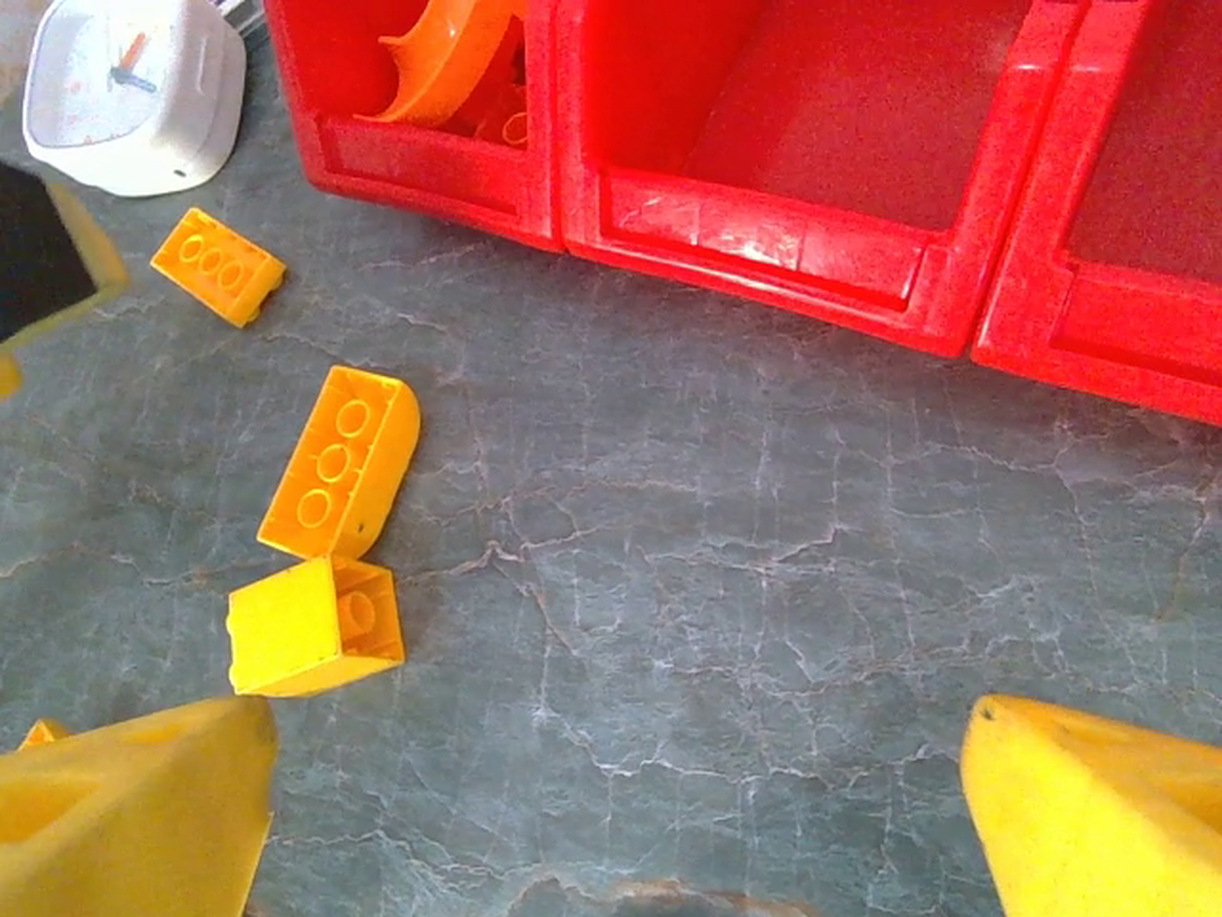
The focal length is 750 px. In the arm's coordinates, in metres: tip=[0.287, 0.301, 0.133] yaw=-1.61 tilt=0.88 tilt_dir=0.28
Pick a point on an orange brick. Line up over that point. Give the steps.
Orange brick: pixel (340, 459)
Where the gripper would land: (778, 735)
Gap right in the image ~ -0.136 m
Gap up in the image ~ 0.087 m
Image right, in the arm's axes = (cos(yaw), sin(yaw)) = (cos(-1.61), sin(-1.61)) = (-0.039, -0.999)
Image up, in the arm's axes = (-sin(yaw), cos(yaw)) = (0.999, -0.039)
Move = gap right * image right + gap up * image up = -0.136 * (-0.039, -0.999) + 0.087 * (0.999, -0.039) = (0.092, 0.132) m
New position = tip + move = (0.287, 0.301) + (0.092, 0.132) = (0.379, 0.433) m
Length of the move = sqrt(0.092**2 + 0.132**2) = 0.161 m
Already lined up (within 0.02 m)? 0.161 >= 0.02, so no
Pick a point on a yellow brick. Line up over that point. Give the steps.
Yellow brick: pixel (314, 625)
Where the gripper would land: (778, 735)
Gap right in the image ~ -0.125 m
Gap up in the image ~ 0.030 m
Image right, in the arm's axes = (cos(yaw), sin(yaw)) = (cos(-1.61), sin(-1.61)) = (-0.039, -0.999)
Image up, in the arm's axes = (-sin(yaw), cos(yaw)) = (0.999, -0.039)
Move = gap right * image right + gap up * image up = -0.125 * (-0.039, -0.999) + 0.030 * (0.999, -0.039) = (0.035, 0.124) m
New position = tip + move = (0.287, 0.301) + (0.035, 0.124) = (0.322, 0.425) m
Length of the move = sqrt(0.035**2 + 0.124**2) = 0.129 m
Already lined up (within 0.02 m)? 0.129 >= 0.02, so no
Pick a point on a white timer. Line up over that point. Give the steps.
White timer: pixel (134, 67)
Where the gripper would land: (778, 735)
Gap right in the image ~ -0.260 m
Gap up in the image ~ 0.284 m
Image right, in the arm's axes = (cos(yaw), sin(yaw)) = (cos(-1.61), sin(-1.61)) = (-0.039, -0.999)
Image up, in the arm's axes = (-sin(yaw), cos(yaw)) = (0.999, -0.039)
Move = gap right * image right + gap up * image up = -0.260 * (-0.039, -0.999) + 0.284 * (0.999, -0.039) = (0.294, 0.249) m
New position = tip + move = (0.287, 0.301) + (0.294, 0.249) = (0.581, 0.550) m
Length of the move = sqrt(0.294**2 + 0.249**2) = 0.385 m
Already lined up (within 0.02 m)? 0.385 >= 0.02, so no
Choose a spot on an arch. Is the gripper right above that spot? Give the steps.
Arch: pixel (451, 58)
Where the gripper would land: (778, 735)
Gap right in the image ~ -0.079 m
Gap up in the image ~ 0.204 m
Image right, in the arm's axes = (cos(yaw), sin(yaw)) = (cos(-1.61), sin(-1.61)) = (-0.039, -0.999)
Image up, in the arm's axes = (-sin(yaw), cos(yaw)) = (0.999, -0.039)
Move = gap right * image right + gap up * image up = -0.079 * (-0.039, -0.999) + 0.204 * (0.999, -0.039) = (0.207, 0.071) m
New position = tip + move = (0.287, 0.301) + (0.207, 0.071) = (0.494, 0.372) m
Length of the move = sqrt(0.207**2 + 0.071**2) = 0.219 m
Lined up (within 0.02 m)? 0.219 >= 0.02, so no
